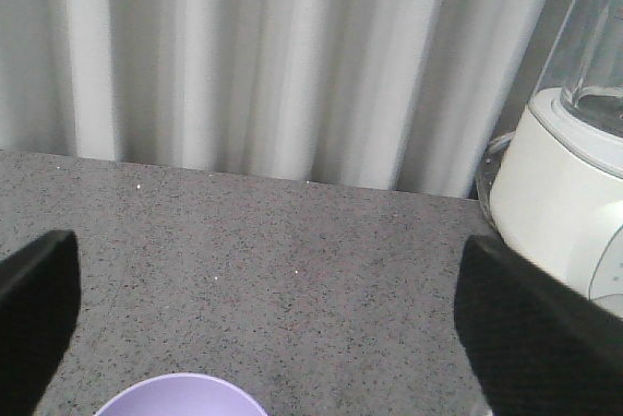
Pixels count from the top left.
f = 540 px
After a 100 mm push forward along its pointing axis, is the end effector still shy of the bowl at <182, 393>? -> yes
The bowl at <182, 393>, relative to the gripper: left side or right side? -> Left for the bowl at <182, 393>.
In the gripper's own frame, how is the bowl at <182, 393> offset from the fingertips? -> Go 63 mm to the left, 241 mm down and 199 mm forward.
